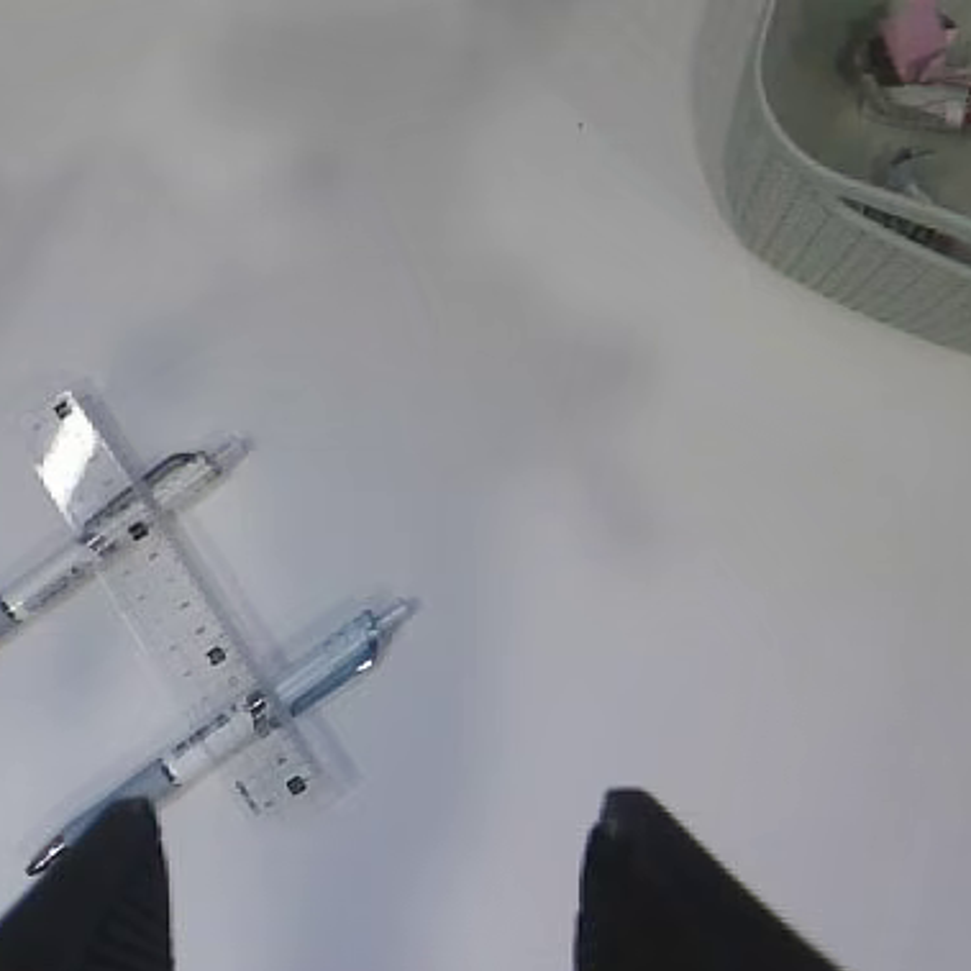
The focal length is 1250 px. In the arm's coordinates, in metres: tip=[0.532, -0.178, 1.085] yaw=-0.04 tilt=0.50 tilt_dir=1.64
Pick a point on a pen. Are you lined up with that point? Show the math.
Pen: pixel (352, 652)
Going straight down, the gripper lands at: (403, 703)
Offset right in the image ≈ -0.017 m
Offset up in the image ≈ 0.017 m
Image right, in the arm's axes = (cos(yaw), sin(yaw)) = (cos(-0.04), sin(-0.04)) = (0.999, -0.040)
Image up, in the arm's axes = (-sin(yaw), cos(yaw)) = (0.040, 0.999)
Move = offset right * image right + offset up * image up = -0.017 * (0.999, -0.040) + 0.017 * (0.040, 0.999) = (-0.016, 0.018) m
Target = tip + move = (0.532, -0.178) + (-0.016, 0.018) = (0.516, -0.160) m
Length of the move = sqrt((-0.016)^2 + 0.018^2) = 0.024 m
Lined up (within 0.02 m)? 0.024 >= 0.02, so no
